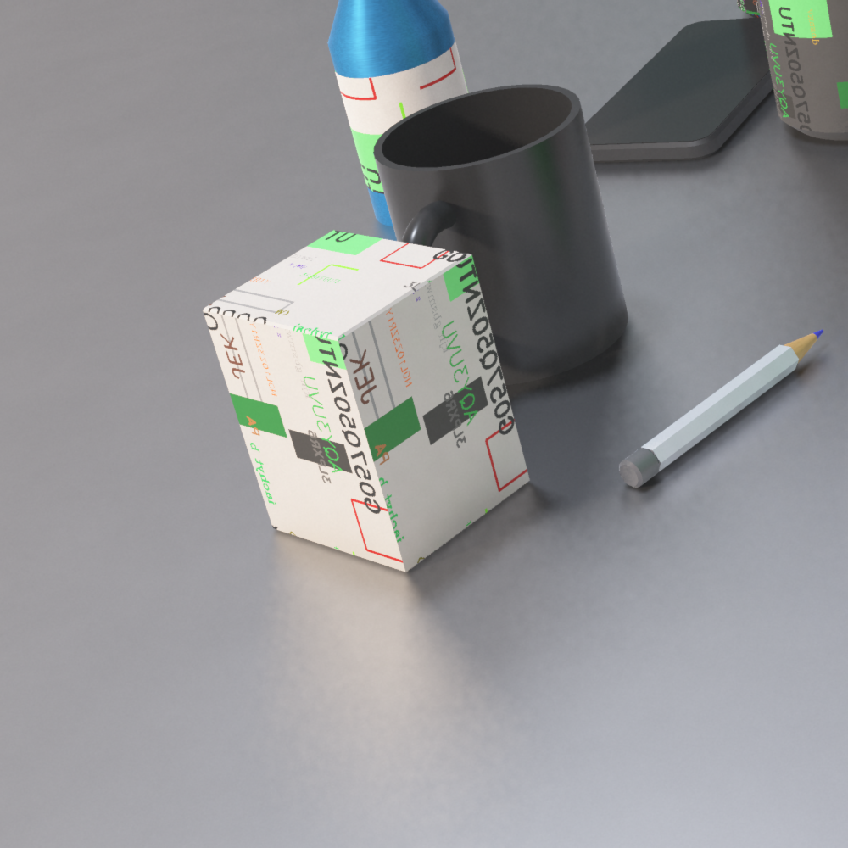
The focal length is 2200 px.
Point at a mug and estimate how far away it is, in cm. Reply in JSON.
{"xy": [513, 218], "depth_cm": 72.9}
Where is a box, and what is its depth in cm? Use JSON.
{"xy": [370, 395], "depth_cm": 63.9}
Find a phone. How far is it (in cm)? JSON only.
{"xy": [686, 96], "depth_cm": 93.9}
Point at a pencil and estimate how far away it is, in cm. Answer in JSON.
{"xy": [714, 411], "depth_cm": 69.0}
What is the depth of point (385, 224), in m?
0.916
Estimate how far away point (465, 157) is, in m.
0.791
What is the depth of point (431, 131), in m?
0.782
